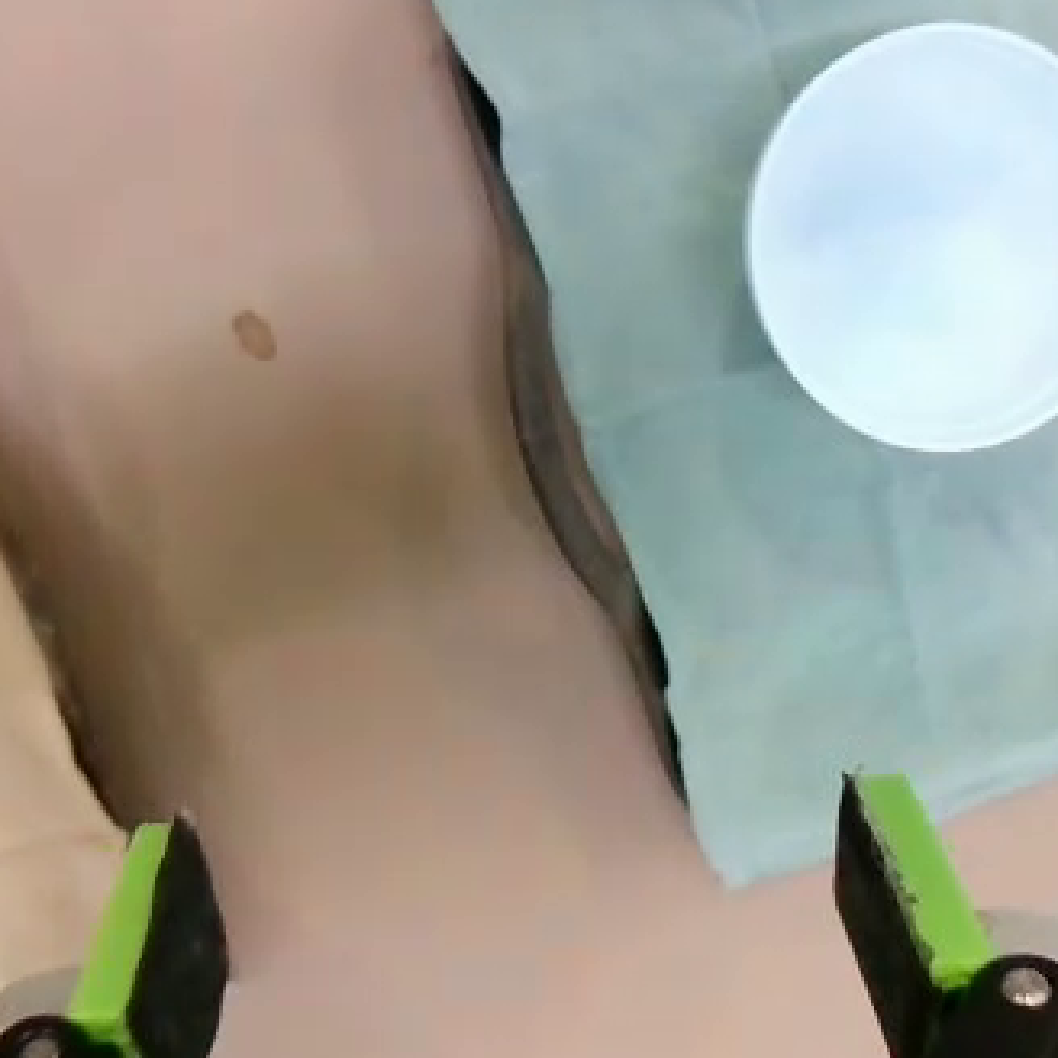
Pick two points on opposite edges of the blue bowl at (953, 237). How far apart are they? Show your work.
Physical span ≈ 11.5 cm
Edge pixels: (946, 24), (946, 453)
Span in the image = 453 - 24 = 429 px
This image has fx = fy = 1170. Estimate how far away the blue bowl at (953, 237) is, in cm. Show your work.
Depth = focal length · physical span / span in the image = 1170 · 11.5 / 429 = 31.4 cm
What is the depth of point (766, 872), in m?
0.393
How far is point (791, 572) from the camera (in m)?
0.365
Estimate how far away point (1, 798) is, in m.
0.356
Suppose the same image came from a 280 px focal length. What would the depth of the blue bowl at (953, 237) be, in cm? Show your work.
Depth = focal length · physical span / span in the image = 280 · 11.5 / 429 = 7.5 cm
